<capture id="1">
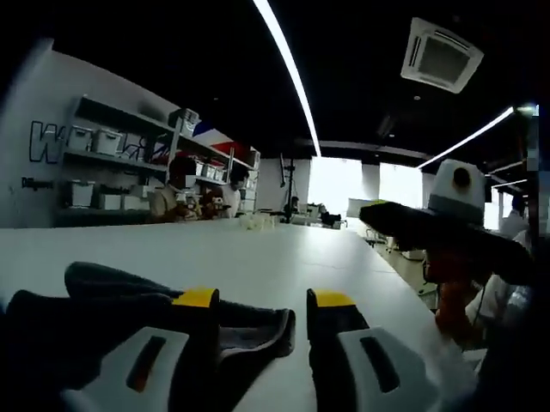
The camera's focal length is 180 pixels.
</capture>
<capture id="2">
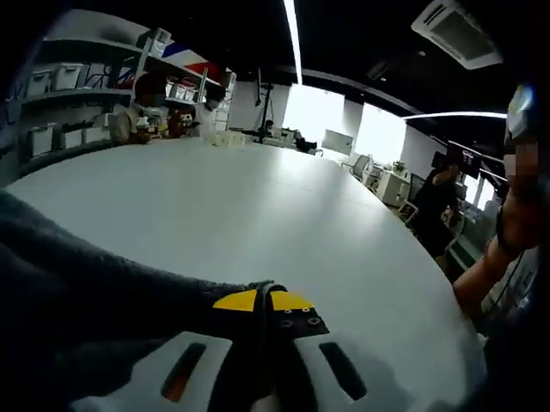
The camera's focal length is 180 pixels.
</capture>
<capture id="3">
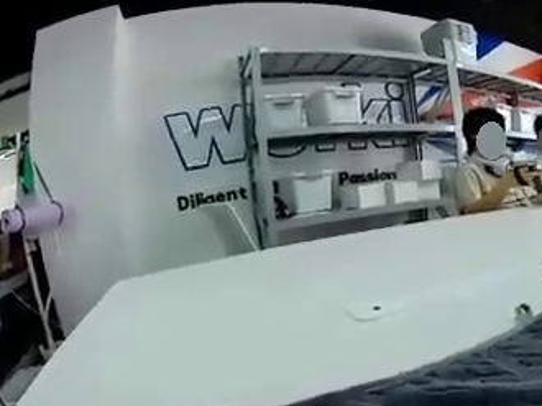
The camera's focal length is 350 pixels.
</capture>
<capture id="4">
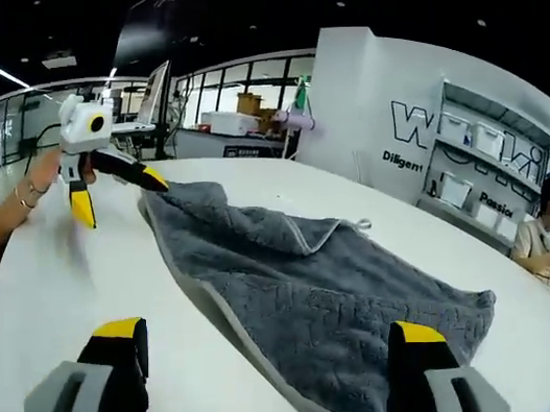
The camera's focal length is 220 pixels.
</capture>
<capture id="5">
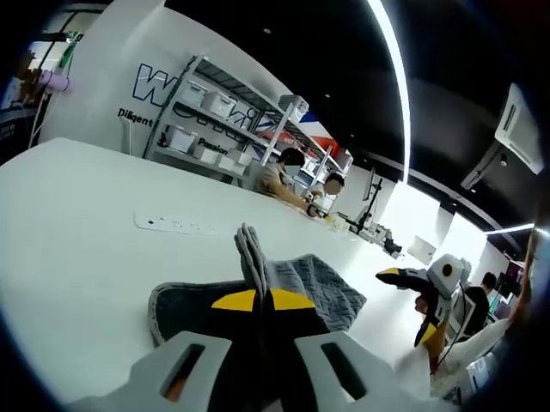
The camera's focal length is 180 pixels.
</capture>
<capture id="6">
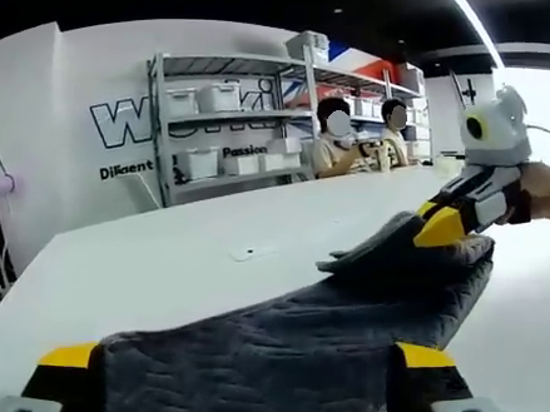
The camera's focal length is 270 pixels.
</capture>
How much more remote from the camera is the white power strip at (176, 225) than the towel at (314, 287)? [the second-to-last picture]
5.6 centimetres
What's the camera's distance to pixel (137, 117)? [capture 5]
159.1 centimetres
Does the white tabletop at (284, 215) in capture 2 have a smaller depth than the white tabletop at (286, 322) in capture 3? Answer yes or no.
Yes
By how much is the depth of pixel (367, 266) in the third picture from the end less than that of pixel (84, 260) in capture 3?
213.0 centimetres
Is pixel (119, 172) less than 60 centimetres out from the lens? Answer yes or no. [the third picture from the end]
Yes
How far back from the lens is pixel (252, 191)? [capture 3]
293.2 centimetres
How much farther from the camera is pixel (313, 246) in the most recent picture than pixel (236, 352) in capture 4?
29.6 centimetres
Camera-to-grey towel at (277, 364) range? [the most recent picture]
17.8 centimetres
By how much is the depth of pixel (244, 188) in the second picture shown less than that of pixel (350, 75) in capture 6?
293.4 centimetres
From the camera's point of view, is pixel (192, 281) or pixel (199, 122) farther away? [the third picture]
Pixel (199, 122)
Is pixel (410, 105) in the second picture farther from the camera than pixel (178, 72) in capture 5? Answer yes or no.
Yes
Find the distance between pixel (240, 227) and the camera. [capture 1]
112.1 centimetres
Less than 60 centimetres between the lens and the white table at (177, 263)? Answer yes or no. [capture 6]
Yes
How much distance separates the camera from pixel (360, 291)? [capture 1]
33.6 centimetres
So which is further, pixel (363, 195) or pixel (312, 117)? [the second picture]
Pixel (312, 117)
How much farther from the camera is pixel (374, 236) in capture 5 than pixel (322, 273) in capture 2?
302.2 centimetres
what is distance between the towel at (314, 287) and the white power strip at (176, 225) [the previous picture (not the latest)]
29.3 centimetres
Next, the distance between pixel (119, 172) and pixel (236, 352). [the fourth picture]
29.9 centimetres
